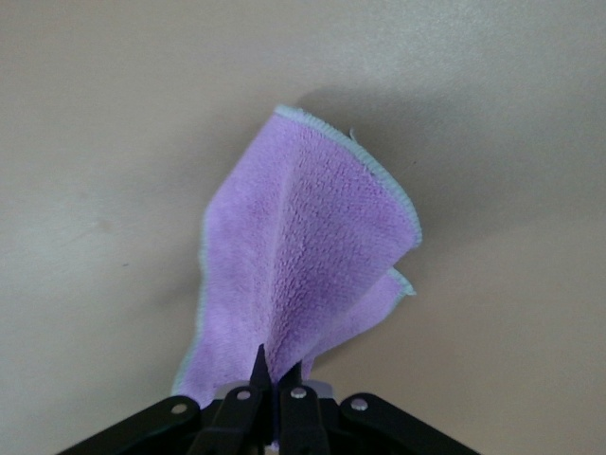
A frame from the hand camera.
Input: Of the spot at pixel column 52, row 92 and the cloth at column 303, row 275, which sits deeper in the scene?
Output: spot at pixel column 52, row 92
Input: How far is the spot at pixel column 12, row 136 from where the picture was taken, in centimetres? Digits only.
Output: 23.0
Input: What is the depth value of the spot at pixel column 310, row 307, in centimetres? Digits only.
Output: 14.6
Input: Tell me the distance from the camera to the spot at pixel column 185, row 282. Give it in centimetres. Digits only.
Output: 25.0
